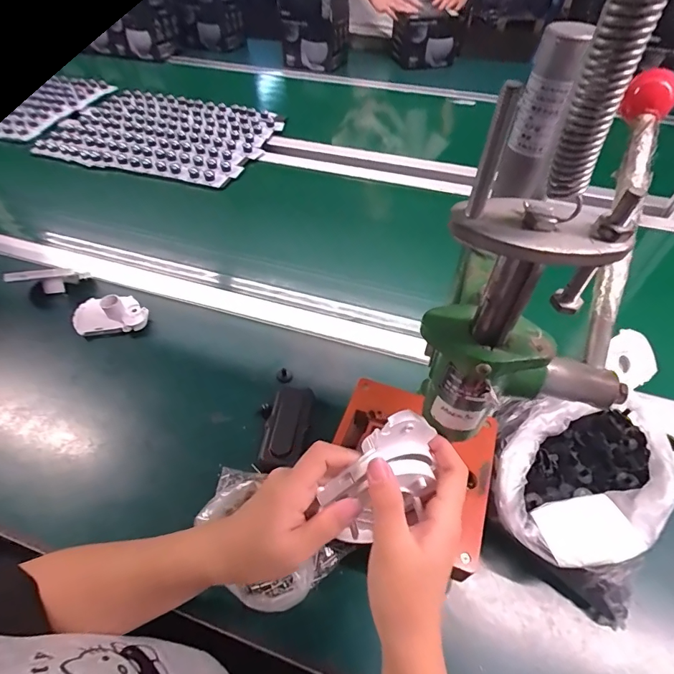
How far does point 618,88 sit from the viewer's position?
5.13 inches

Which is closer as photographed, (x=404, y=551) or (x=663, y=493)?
(x=404, y=551)

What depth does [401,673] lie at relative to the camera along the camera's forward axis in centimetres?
24.9

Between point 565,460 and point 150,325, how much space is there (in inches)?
21.83

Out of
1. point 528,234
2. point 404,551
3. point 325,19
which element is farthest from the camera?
point 325,19

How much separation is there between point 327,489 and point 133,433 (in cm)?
31.2

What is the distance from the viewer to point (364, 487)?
0.891 feet

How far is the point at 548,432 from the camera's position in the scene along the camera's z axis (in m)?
0.404

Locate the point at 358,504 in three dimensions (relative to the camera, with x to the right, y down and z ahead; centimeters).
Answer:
(1.4, 11.0, 26.4)

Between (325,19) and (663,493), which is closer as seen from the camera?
(663,493)

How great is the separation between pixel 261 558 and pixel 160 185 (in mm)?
812

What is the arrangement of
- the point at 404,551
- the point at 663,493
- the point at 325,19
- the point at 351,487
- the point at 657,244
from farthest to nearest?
the point at 325,19 → the point at 657,244 → the point at 663,493 → the point at 351,487 → the point at 404,551

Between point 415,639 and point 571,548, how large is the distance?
0.193m

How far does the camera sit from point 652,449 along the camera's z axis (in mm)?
421

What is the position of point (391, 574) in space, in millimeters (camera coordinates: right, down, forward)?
(32, 142, 241)

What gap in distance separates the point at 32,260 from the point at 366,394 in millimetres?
595

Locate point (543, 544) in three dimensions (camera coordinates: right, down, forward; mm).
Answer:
(181, 182, 354)

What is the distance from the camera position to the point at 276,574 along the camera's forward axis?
0.264 m

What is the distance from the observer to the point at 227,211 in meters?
0.933

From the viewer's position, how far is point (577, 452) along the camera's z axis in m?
0.444

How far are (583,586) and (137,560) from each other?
0.380 metres

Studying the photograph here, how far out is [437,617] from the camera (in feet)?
0.785

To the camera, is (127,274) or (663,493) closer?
(663,493)
